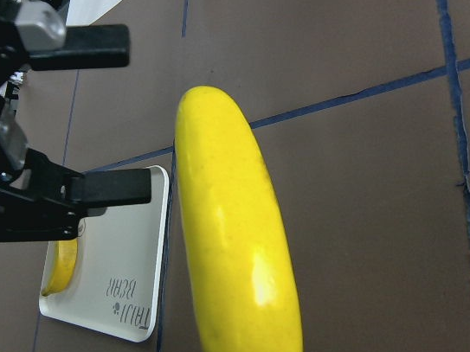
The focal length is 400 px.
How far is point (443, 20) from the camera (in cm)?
39.2
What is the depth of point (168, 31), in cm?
74.4
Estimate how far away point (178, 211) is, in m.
0.60
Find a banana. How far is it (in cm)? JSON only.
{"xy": [245, 297], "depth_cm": 12.2}
